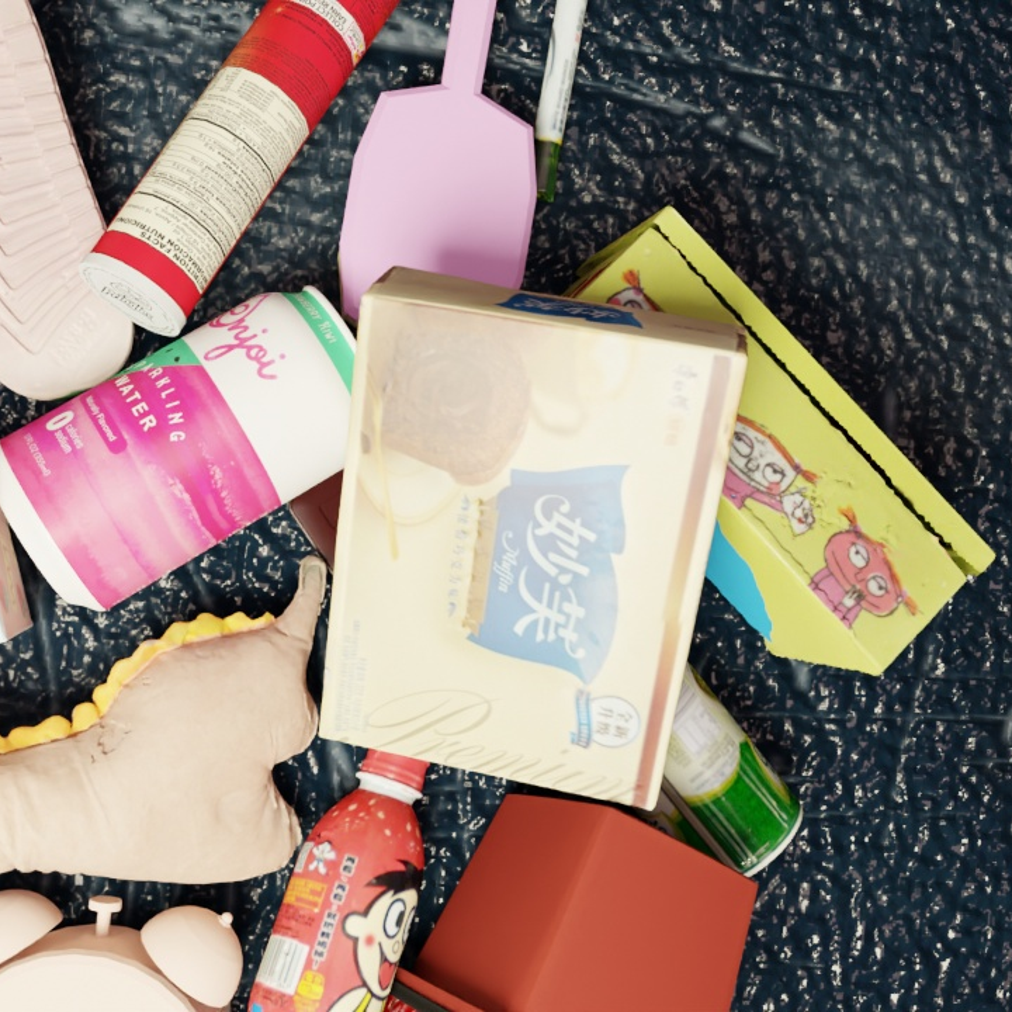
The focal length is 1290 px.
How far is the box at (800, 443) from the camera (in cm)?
61.5
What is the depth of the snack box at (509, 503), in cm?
55.0
